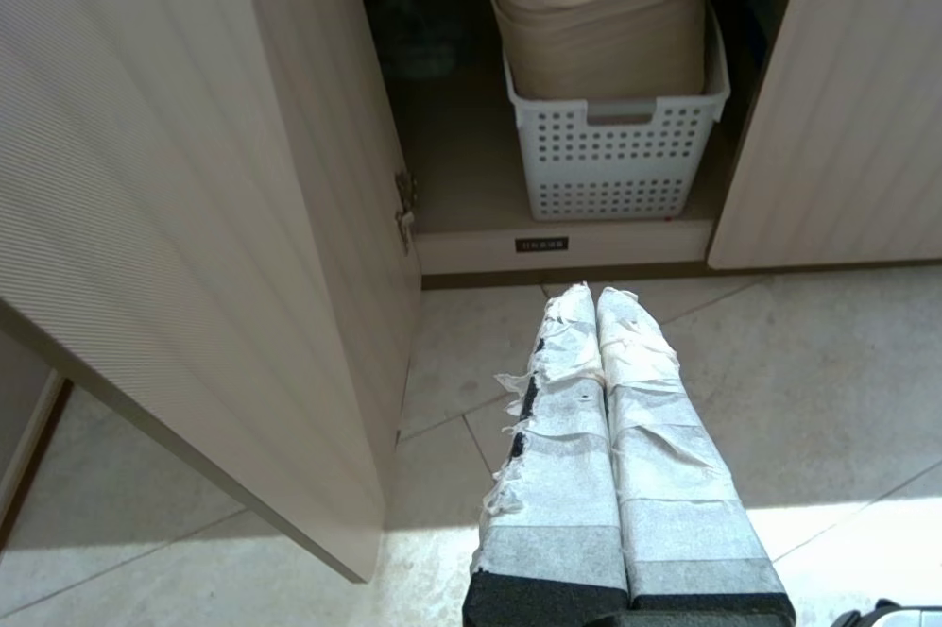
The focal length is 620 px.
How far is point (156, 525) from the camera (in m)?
0.735
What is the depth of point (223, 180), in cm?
33.5
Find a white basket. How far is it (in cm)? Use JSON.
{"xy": [611, 152], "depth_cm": 77.9}
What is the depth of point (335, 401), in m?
0.519
